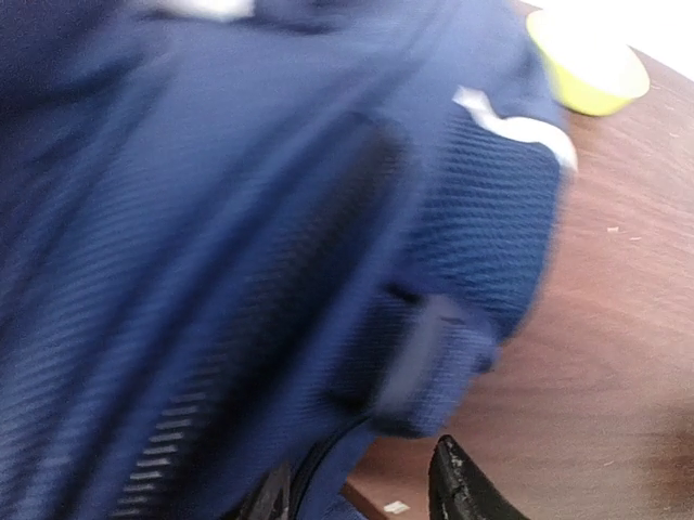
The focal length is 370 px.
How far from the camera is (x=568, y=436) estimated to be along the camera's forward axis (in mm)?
171

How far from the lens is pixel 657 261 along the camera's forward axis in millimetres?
213

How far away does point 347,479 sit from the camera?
16.6 cm

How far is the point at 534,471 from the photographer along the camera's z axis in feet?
0.539

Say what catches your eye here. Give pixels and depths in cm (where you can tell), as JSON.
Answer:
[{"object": "bowl", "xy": [585, 66], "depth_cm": 27.0}, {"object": "fabric", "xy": [270, 272]}]

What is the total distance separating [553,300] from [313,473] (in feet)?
0.555

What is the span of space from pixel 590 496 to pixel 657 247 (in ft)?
0.619

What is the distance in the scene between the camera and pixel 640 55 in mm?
325

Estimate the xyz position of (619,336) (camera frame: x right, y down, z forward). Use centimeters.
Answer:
(17.5, 5.1, 19.3)

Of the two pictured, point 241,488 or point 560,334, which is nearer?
point 241,488

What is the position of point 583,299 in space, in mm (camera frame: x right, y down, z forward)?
(148, 27, 203)

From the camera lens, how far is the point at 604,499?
0.153 m

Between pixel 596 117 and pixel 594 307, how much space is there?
0.185m

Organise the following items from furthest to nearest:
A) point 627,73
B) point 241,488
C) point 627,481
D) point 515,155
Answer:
point 627,73, point 627,481, point 515,155, point 241,488

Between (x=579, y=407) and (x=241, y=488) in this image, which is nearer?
(x=241, y=488)

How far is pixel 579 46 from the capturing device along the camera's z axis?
0.867 feet

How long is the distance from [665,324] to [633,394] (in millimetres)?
62

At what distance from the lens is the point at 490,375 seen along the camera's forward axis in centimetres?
18.7
